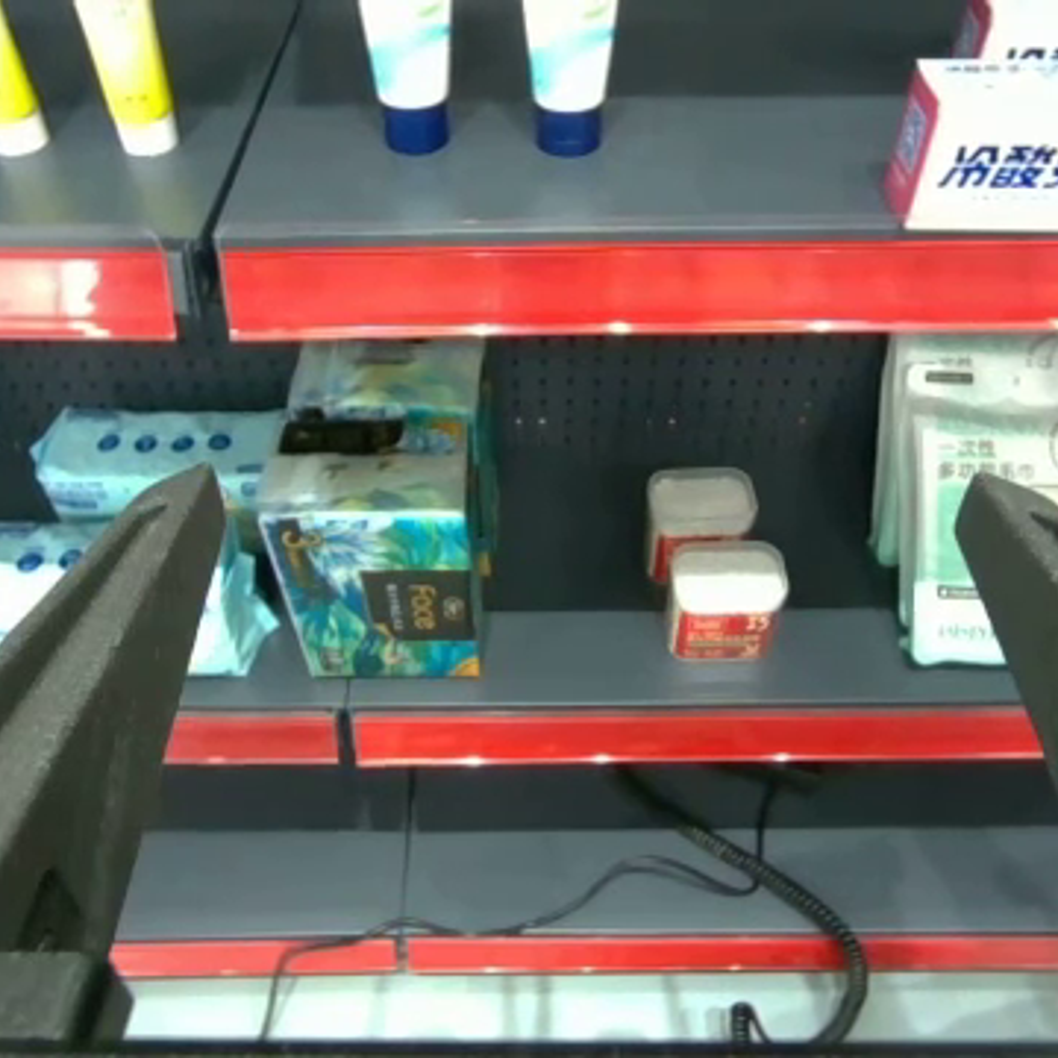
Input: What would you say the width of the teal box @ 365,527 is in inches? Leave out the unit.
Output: 5.0
